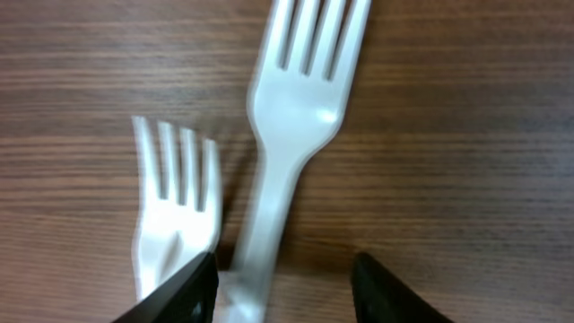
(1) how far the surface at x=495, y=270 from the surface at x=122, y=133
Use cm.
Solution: 13.5
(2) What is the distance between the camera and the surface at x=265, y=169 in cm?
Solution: 9.5
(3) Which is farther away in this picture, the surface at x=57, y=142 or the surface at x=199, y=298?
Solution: surface at x=57, y=142
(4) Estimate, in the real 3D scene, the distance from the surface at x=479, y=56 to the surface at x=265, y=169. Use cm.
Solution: 7.4
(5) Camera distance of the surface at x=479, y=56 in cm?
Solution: 8.6
